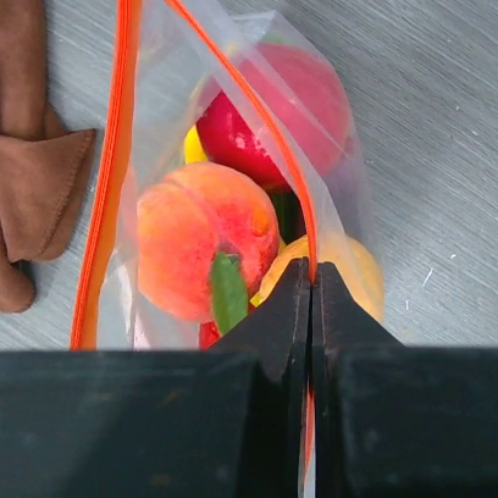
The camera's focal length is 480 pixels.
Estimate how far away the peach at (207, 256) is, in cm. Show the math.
Real size ≈ 7.3 cm
Opposite edges: (206, 162), (209, 320)
Size in the image = √((209 − 206)² + (320 − 162)²) = 158 px
Depth = focal length × real size ÷ size in the image = 480 × 7.3 ÷ 158 = 22.2 cm
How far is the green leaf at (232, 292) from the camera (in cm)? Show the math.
Real size ≈ 1.4 cm
Opposite edges: (212, 294), (247, 291)
Size in the image = √((247 − 212)² + (294 − 291)²) = 35 px
Depth = focal length × real size ÷ size in the image = 480 × 1.4 ÷ 35 = 19.2 cm
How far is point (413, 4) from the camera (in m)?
0.327
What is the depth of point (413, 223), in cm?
35.6
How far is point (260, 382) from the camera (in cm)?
4.1
